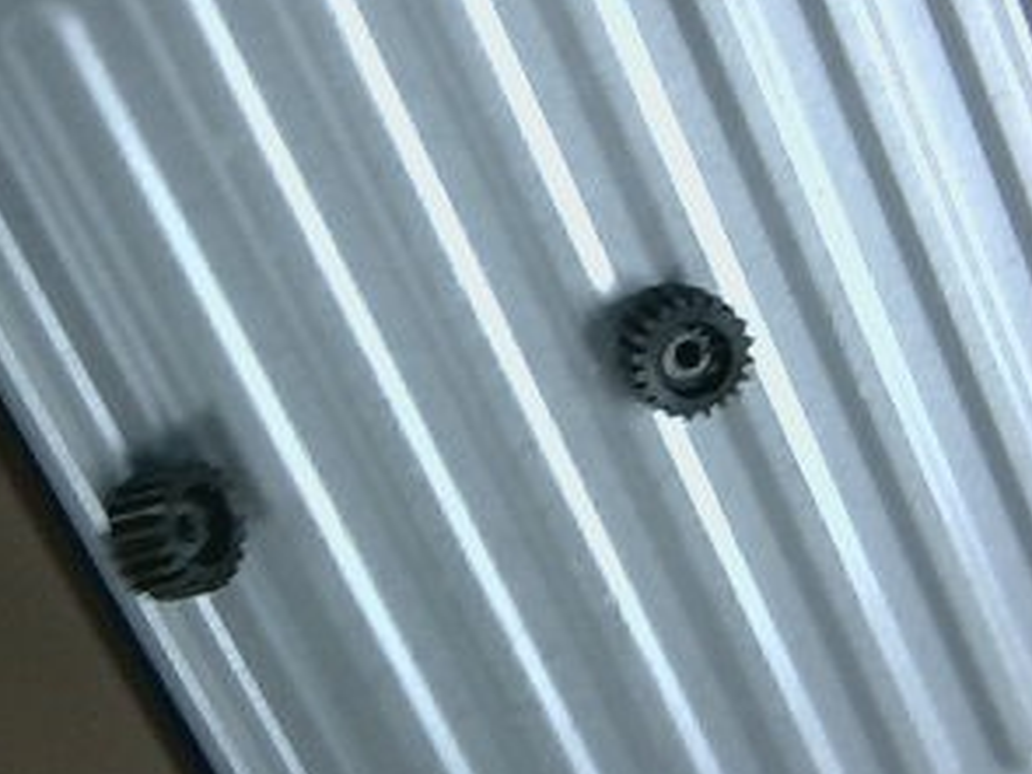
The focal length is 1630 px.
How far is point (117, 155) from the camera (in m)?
0.262
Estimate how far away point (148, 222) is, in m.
0.265
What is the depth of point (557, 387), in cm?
28.0
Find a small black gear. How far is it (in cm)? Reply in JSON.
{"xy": [687, 344], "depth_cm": 27.7}
